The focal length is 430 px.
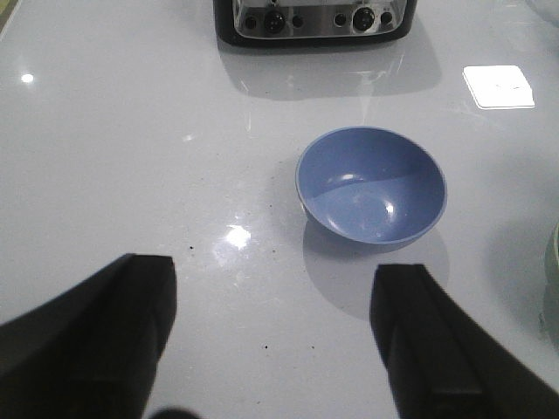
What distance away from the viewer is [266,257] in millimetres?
401

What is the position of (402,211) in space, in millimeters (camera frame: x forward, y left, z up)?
(421, -120, -21)

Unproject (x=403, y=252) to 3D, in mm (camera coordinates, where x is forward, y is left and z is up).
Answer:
(407, -116, -59)

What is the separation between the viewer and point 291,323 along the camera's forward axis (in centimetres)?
36.4

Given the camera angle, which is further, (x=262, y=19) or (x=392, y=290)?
(x=262, y=19)

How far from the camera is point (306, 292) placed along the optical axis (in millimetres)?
381

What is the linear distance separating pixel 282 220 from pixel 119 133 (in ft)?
0.73

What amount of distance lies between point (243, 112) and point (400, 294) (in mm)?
446

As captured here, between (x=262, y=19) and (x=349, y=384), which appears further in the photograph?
(x=262, y=19)

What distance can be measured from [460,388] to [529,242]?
0.40 m

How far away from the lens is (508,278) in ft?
1.28

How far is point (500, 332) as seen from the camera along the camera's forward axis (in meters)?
0.36

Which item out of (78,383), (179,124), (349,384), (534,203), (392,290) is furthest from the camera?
(179,124)

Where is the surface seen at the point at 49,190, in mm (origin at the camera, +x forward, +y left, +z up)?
(447, 239, -1)

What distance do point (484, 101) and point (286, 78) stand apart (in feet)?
0.81

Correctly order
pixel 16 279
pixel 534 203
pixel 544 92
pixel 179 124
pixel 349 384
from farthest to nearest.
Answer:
pixel 544 92 → pixel 179 124 → pixel 534 203 → pixel 16 279 → pixel 349 384

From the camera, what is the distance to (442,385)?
0.07 metres

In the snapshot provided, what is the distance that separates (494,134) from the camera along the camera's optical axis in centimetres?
49.9

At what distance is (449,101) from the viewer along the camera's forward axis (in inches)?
20.97

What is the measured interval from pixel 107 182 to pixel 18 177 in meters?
0.10

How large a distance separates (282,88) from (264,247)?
232 mm

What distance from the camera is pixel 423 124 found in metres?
0.51

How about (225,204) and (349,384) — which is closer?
(349,384)
